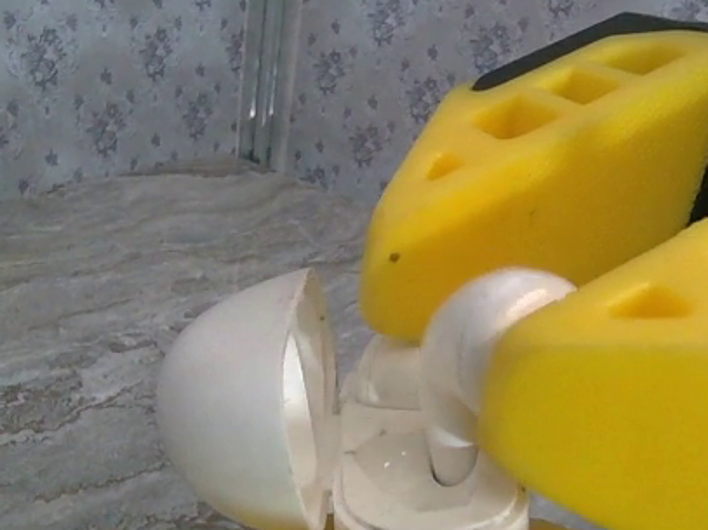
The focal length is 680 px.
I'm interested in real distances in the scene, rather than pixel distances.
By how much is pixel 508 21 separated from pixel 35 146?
1.396 ft

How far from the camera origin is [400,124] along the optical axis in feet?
2.367

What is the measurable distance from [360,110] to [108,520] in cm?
54.5

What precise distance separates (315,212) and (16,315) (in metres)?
0.283

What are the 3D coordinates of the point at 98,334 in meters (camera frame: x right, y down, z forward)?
(-0.146, 0.040, 0.402)

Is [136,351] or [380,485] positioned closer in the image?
[380,485]

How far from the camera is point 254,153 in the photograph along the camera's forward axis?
31.75 inches

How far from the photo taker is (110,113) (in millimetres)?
639

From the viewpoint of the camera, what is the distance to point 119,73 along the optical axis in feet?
2.080

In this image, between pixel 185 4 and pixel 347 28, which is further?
pixel 347 28

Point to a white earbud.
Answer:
(468, 344)

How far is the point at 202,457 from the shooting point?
2.39 inches

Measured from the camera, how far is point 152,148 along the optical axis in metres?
0.694

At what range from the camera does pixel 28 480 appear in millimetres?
297

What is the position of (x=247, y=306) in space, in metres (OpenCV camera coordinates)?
(-0.010, 0.004, 0.067)

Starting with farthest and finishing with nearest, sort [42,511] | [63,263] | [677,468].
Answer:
[63,263] → [42,511] → [677,468]

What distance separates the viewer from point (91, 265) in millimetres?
477

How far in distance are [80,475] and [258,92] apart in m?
0.555
